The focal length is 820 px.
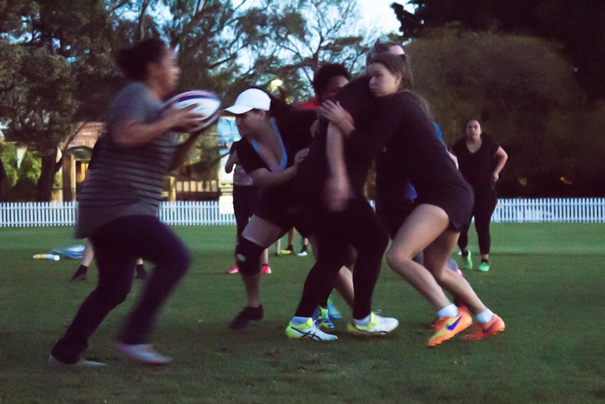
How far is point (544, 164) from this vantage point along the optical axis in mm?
36500

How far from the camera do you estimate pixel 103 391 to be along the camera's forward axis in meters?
3.83

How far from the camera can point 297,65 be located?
38250 millimetres

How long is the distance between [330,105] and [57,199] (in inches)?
1841

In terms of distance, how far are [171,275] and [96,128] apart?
132 feet

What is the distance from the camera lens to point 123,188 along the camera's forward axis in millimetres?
4086

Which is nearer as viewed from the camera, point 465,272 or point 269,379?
point 269,379

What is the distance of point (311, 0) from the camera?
39.3 meters

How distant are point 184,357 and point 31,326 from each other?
182cm

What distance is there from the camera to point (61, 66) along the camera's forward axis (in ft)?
101

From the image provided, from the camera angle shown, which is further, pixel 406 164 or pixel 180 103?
pixel 406 164

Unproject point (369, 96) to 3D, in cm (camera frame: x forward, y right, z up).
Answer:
(484, 39, 62)

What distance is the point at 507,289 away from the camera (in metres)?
8.09

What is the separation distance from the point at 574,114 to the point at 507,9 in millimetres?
6854

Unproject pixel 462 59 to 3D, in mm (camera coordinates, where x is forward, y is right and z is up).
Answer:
(35594, 6891, 6149)

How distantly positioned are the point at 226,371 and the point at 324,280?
3.68 ft

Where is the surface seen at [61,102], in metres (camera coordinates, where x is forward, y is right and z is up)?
(31.53, -9.22, 3.78)

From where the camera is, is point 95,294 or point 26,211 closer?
point 95,294

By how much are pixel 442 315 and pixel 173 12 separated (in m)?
33.4

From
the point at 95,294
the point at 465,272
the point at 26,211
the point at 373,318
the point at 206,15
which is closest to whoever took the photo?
the point at 95,294

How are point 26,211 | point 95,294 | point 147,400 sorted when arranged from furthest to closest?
point 26,211, point 95,294, point 147,400

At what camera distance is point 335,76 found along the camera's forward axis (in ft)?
18.3

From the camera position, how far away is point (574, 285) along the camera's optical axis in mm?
8312
